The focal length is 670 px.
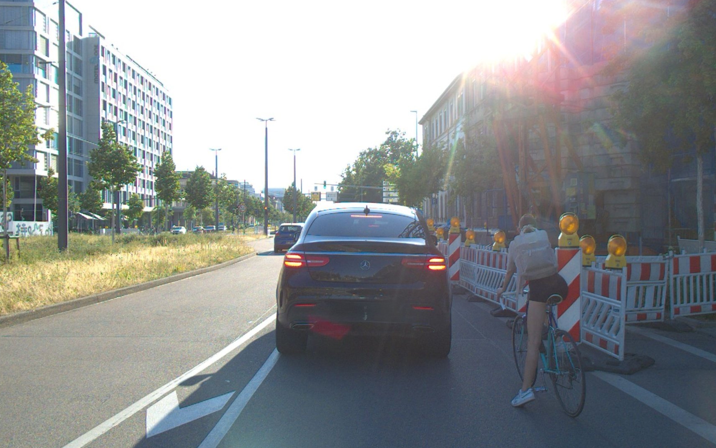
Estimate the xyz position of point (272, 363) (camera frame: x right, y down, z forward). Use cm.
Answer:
(-93, 145, 735)

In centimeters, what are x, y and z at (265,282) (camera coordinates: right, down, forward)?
(-233, 140, 1718)

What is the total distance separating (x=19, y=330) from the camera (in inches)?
366

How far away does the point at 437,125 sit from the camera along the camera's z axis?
6517 centimetres

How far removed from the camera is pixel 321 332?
7.90 meters

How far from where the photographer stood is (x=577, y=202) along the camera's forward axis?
48.8ft

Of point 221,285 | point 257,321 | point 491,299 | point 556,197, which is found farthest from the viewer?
point 221,285

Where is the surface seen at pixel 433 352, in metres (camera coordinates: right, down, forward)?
(0.87, 1.41, 7.74)

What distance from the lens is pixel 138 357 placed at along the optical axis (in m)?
7.50

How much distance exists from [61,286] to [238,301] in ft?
10.6

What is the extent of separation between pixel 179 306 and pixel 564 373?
26.6ft

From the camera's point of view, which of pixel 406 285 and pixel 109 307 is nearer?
pixel 406 285

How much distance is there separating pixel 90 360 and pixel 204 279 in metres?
10.4

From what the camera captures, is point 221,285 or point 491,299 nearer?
point 491,299

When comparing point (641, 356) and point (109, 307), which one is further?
point (109, 307)

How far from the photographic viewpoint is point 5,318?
9549 millimetres

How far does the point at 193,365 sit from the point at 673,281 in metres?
8.18

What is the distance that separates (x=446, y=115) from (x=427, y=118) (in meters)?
10.1

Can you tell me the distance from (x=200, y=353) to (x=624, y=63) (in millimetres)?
9204

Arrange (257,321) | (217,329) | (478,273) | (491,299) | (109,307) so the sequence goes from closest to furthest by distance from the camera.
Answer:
(217,329)
(257,321)
(109,307)
(491,299)
(478,273)

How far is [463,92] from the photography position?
171 ft

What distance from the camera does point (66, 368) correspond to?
709cm

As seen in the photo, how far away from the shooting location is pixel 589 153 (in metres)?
16.6
